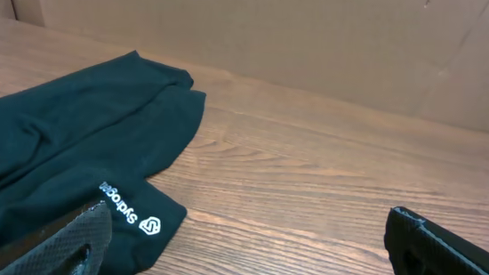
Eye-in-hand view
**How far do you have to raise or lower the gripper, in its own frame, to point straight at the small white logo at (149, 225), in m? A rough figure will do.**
down by 0.13 m

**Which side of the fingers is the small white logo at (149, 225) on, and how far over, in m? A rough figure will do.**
left by 0.09 m

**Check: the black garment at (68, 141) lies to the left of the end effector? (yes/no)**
yes

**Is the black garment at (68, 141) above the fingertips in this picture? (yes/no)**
yes

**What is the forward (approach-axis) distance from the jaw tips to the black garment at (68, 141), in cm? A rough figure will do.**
20 cm

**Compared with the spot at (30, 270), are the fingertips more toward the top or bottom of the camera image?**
top

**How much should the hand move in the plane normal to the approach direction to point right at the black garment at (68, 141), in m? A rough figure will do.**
left by 0.20 m, down by 0.09 m

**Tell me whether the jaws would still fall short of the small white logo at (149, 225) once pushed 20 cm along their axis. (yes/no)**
no

